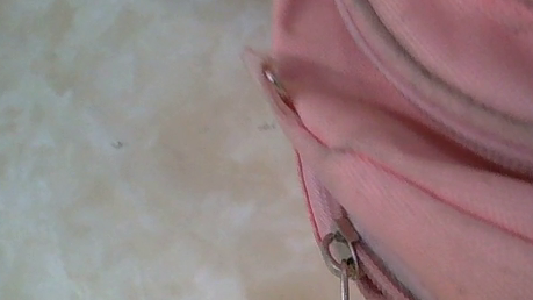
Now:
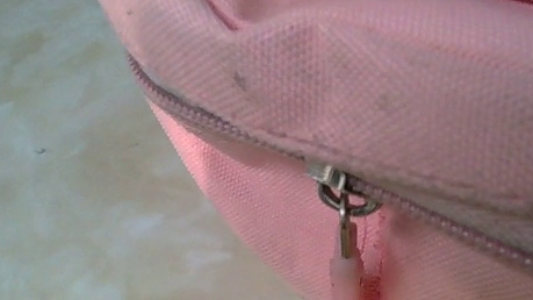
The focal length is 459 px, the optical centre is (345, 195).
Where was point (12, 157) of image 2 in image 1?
[93, 154]
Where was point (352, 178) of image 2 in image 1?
moved
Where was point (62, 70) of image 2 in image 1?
[104, 47]
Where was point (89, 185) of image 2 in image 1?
[177, 177]
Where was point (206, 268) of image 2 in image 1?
[308, 251]
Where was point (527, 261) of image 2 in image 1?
moved
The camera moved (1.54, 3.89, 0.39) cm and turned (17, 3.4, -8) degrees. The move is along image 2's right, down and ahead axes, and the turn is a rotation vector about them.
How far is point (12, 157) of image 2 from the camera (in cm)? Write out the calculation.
In image 1: (93, 154)
Lens distortion: small
With the camera's turn undone = (93, 154) rotated by (-17, -3.4, 8) degrees = (53, 254)
Disparity in y = 254 - 157 = 97 px
Pixels from centre = 254 - 195 = 59 px
Depth = (focal length · move down - pixels from centre · move ahead) / disparity = (459 · 3.89 - 59 · 0.39) / 97 = (1785.51 - 23.01) / 97 = 1762.5 / 97 = 18.2 cm
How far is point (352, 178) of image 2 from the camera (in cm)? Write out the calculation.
In image 1: it moved, so can't triangulate
Depth by eye ≈ 7.0 cm
